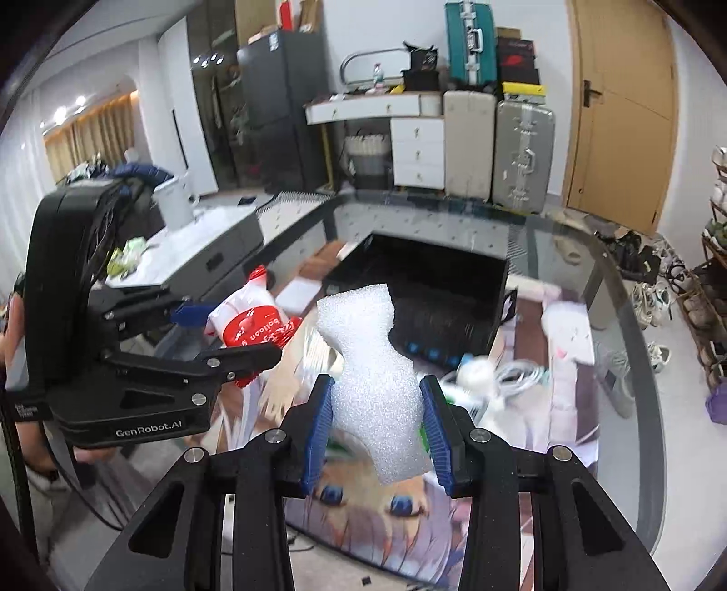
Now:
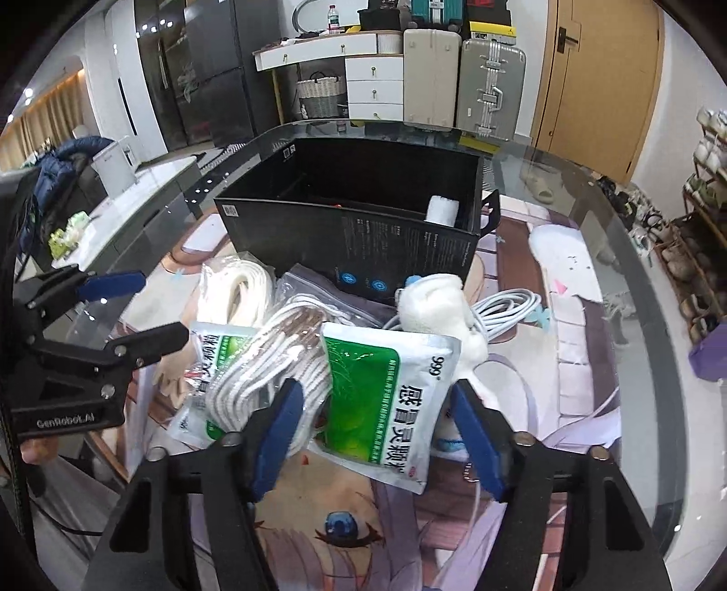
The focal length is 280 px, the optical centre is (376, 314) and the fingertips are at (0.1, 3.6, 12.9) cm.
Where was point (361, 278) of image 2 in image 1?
[421, 348]
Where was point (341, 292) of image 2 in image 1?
[406, 356]
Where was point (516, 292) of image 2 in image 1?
[526, 362]
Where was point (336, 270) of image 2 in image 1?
[405, 341]
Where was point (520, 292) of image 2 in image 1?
[529, 362]
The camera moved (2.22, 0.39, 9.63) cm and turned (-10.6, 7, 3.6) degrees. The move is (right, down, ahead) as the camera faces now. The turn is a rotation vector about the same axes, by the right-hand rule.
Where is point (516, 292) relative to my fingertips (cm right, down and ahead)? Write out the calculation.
Same point in image 1: (526, 362)
Lens distortion: too large to triangulate
Depth ≈ 18.1 cm
Right of the camera ≈ 10.0 cm
Down from the camera ≈ -1.6 cm
From the fingertips = (right, down, depth) − fingertips = (10.0, -1.6, 18.1) − (0.1, 3.6, 12.9) = (9.9, -5.2, 5.2) cm
If I closed now, would that point be between the fingertips? no
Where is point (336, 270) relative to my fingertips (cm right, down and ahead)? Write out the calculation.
Same point in image 1: (405, 341)
Lens distortion: small
Corrected for the turn = (405, 341) rotated by (10.6, -7, -3.6) degrees = (371, 288)
Disparity in x = 371 − 336 = 35 px
Pixels from centre = 371 − 376 = -5 px
Depth = (focal length × move right − pixels from centre × move ahead) / disparity = (280 × 2.22 − (-5) × 9.63) / 35 = (621.6 − (-48.15)) / 35 = 669.75 / 35 = 19.1 cm
Right of the camera = (x − centre x) × depth / focal length = (336 − 376) × 19.1 / 280 = -2.7 cm
Down from the camera = (y − centre y) × depth / focal length = (270 − 314) × 19.1 / 280 = -3.0 cm
From the fingertips = (right, down, depth) − fingertips = (-2.7, -3.0, 19.1) − (0.1, 3.6, 12.9) = (-2.8, -6.6, 6.2) cm
If I closed now, would that point be between the fingertips? no
